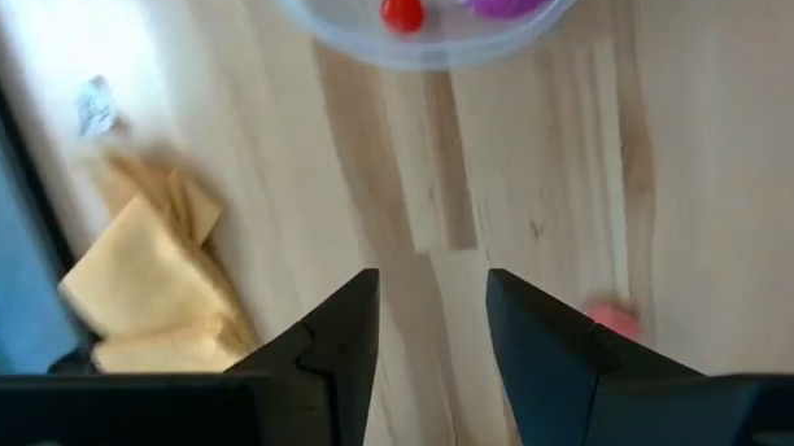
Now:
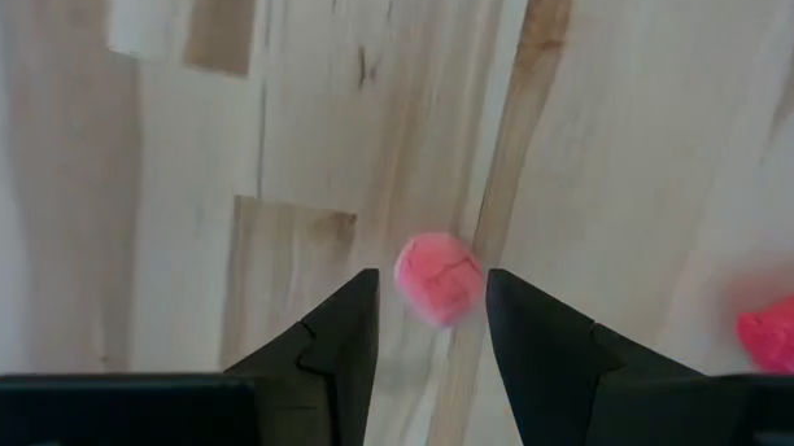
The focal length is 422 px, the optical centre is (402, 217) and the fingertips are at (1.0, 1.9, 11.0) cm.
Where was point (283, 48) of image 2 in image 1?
[491, 230]
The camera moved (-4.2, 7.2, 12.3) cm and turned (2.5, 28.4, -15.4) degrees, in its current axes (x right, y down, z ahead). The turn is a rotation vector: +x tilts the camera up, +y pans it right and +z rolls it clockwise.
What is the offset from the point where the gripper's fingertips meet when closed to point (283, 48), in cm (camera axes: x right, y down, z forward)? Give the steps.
In image 1: (491, 230)
Lens distortion: small
Corrected for the turn = (491, 230) rotated by (-2.5, -28.4, 15.4) degrees = (270, 244)
Shift in y = 244 - 48 = 196 px
Pixels from centre = 244 - 217 = 27 px
Depth = (focal length · move down - pixels from centre · move ahead) / shift = (422 · 7.2 - 27 · 12.3) / 196 = (3038.4 - 332.1) / 196 = 2706.3 / 196 = 13.8 cm
Right of the camera = (x - centre x) · depth / focal length = (283 - 402) · 13.8 / 422 = -3.9 cm
Down from the camera = (y - centre y) · depth / focal length = (48 - 217) · 13.8 / 422 = -5.5 cm
From the fingertips = (right, down, depth) - fingertips = (-3.9, -5.5, 13.8) - (1.0, 1.9, 11.0) = (-4.9, -7.4, 2.8) cm
Between the fingers? no
